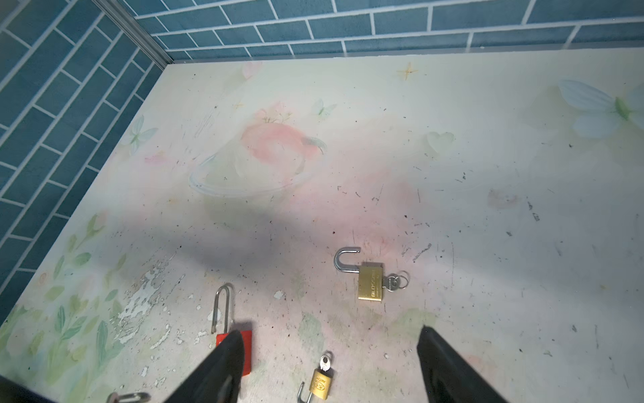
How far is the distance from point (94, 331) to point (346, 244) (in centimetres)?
44.6

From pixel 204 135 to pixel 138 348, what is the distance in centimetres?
36.3

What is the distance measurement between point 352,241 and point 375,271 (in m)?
0.05

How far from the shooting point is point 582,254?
8.76 inches

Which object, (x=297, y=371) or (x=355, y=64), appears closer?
(x=297, y=371)

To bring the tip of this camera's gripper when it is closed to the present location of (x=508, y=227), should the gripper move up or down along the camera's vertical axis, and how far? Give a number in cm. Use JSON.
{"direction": "up", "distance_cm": 3.4}

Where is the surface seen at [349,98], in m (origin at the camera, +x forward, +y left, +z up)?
(0.383, -0.037, 0.177)

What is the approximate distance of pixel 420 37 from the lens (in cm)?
38.2

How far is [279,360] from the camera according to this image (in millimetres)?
273

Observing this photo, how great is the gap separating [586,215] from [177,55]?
2.983 ft

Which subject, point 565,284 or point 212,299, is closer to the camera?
point 565,284

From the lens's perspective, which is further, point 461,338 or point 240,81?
point 240,81

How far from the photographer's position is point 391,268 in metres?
0.27

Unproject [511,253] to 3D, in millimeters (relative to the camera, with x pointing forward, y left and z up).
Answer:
(240, -194, -41)

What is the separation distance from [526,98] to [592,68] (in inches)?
3.04

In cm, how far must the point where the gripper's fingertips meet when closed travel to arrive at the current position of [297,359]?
20.9

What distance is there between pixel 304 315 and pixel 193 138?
415 millimetres

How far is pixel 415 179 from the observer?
0.984 feet

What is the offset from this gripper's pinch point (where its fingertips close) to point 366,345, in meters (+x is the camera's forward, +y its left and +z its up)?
(0.157, -0.043, -0.088)

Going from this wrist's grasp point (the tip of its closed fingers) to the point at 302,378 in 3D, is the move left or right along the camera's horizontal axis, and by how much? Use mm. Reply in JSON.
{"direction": "left", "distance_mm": 28}

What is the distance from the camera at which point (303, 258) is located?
0.31 metres

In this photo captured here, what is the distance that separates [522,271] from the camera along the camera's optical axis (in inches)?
9.14

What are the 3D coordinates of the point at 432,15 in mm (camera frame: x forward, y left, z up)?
(348, -161, 280)

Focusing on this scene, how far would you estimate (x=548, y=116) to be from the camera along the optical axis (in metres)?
0.28

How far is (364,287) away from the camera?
263 mm

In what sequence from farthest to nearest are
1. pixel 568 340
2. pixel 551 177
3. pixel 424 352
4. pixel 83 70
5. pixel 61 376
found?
1. pixel 83 70
2. pixel 61 376
3. pixel 551 177
4. pixel 568 340
5. pixel 424 352

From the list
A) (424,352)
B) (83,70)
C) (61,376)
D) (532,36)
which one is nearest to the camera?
(424,352)
